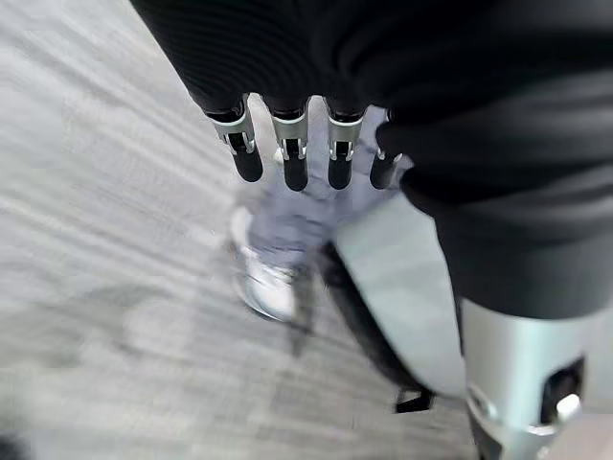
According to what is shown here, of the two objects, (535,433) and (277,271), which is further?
(277,271)

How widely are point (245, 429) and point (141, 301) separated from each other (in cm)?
27.5

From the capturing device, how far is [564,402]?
8.4 centimetres

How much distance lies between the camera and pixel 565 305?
0.207 feet

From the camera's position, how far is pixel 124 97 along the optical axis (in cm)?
51.1

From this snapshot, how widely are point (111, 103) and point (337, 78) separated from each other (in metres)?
0.581

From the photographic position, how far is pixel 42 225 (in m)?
0.392

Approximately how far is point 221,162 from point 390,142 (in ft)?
1.962

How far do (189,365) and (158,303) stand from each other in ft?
0.359

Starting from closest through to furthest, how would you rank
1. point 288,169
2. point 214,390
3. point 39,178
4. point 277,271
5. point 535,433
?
point 535,433
point 288,169
point 39,178
point 214,390
point 277,271

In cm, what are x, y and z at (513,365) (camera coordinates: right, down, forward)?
(5.1, 3.0, 7.7)

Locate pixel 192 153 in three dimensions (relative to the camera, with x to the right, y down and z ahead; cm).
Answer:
(-23.0, -17.8, 57.1)

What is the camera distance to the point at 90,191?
44.0cm

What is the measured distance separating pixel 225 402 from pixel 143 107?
1.725ft

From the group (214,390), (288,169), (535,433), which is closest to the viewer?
(535,433)

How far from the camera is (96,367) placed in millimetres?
393

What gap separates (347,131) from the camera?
0.129m

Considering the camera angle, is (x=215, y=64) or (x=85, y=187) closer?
(x=215, y=64)

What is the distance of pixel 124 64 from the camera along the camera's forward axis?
52.3 cm

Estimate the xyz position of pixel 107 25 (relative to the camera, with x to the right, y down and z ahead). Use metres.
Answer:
(-0.359, -0.390, 0.521)

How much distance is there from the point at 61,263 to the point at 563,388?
50.8 cm

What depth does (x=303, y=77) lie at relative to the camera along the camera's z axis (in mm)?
66

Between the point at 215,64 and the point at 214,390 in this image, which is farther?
the point at 214,390
